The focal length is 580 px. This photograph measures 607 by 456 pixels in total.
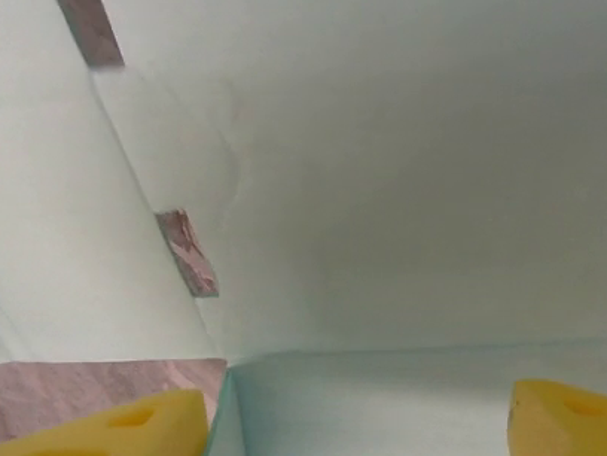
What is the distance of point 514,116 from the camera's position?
7.5 cm

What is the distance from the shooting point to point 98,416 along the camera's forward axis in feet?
0.278

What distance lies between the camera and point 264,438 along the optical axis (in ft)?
0.391

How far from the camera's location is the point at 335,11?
0.231 feet

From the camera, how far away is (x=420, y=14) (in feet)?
0.226

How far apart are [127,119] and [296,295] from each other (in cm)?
4.0

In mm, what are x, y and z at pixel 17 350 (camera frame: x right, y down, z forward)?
(-59, 25, 127)

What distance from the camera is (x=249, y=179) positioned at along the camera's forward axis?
8.8cm

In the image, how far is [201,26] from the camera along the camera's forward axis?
0.074m

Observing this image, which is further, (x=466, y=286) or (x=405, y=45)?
(x=466, y=286)

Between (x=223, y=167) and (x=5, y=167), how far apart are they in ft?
0.116

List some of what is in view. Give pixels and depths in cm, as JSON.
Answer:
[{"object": "box", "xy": [467, 102], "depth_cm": 7.5}]

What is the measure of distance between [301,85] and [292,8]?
0.034 feet

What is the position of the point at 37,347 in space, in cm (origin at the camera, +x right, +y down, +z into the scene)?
(-5.4, 2.4, 12.5)

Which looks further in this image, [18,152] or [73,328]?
[73,328]

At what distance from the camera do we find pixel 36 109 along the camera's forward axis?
8.6 cm

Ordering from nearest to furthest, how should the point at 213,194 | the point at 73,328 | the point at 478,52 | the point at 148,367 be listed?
the point at 478,52, the point at 213,194, the point at 73,328, the point at 148,367

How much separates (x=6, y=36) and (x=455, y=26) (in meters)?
0.059
